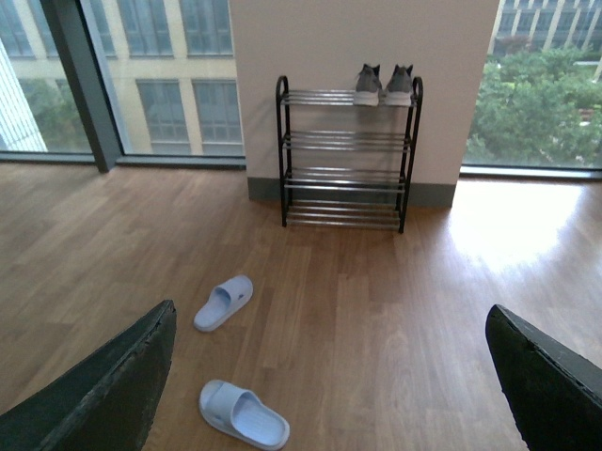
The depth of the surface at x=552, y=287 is 1.19 meters.
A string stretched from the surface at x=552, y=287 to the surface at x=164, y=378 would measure 1.38 meters.
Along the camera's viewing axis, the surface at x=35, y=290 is 1.22 meters out.
